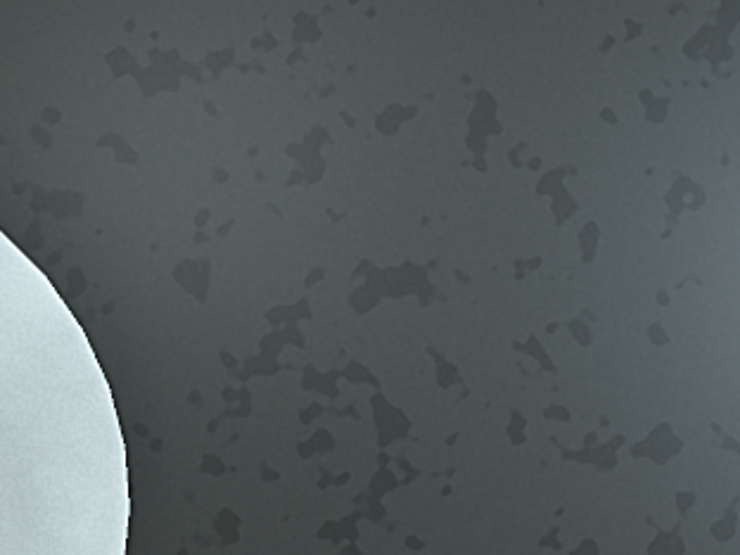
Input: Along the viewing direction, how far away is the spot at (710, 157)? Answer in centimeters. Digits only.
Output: 26.1
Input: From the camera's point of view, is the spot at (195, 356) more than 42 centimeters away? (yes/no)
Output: no
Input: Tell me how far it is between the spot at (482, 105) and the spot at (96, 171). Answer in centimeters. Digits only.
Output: 8.2
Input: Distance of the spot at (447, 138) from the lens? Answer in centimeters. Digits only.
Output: 25.7
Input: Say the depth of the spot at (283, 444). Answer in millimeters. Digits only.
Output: 266
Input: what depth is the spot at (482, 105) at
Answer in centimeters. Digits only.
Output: 25.6
